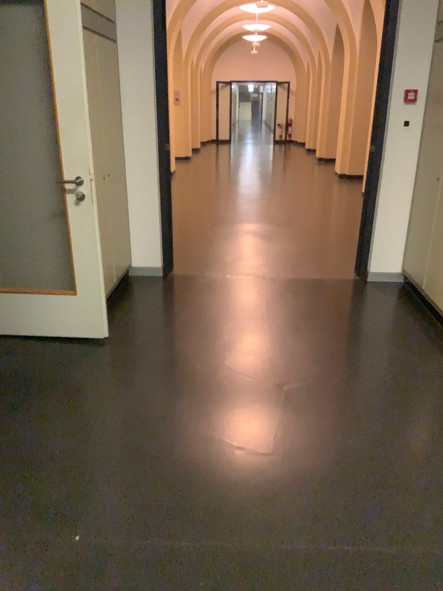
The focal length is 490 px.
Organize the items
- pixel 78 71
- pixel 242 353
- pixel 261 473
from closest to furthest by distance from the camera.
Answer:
1. pixel 261 473
2. pixel 78 71
3. pixel 242 353

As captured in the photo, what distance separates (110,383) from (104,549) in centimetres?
107

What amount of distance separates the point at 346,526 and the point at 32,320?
7.26 feet

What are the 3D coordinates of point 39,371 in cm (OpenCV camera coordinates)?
(-102, 46, 276)

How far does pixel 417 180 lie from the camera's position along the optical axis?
3902mm

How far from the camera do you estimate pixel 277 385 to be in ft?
8.68

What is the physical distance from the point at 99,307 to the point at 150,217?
136cm

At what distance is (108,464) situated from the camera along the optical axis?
2.06 meters

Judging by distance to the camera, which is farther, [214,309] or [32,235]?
[214,309]

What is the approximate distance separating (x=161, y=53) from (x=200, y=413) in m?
2.80

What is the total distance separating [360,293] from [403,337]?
0.78 m

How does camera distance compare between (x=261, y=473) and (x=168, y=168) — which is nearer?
(x=261, y=473)

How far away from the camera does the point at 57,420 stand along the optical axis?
2.33 meters

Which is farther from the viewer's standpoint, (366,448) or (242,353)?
(242,353)

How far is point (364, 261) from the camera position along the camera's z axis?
4.21 metres

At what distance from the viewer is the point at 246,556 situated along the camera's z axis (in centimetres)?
165

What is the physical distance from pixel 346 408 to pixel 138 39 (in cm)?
321

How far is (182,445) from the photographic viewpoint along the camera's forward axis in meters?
2.18

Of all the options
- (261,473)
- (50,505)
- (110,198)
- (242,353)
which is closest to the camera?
(50,505)

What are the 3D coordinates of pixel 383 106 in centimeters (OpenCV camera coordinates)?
(126, -142, 382)

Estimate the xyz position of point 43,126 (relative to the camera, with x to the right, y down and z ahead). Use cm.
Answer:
(-101, -92, 281)

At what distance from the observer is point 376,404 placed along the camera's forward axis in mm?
2480

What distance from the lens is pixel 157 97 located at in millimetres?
3863
